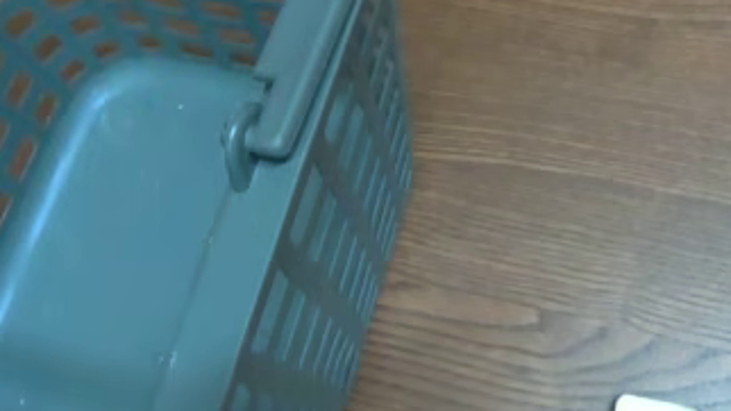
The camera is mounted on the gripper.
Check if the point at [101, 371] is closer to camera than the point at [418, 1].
Yes

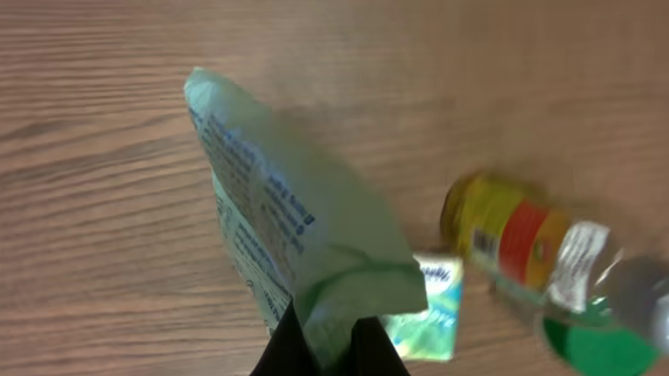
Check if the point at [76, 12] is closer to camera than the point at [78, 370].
Yes

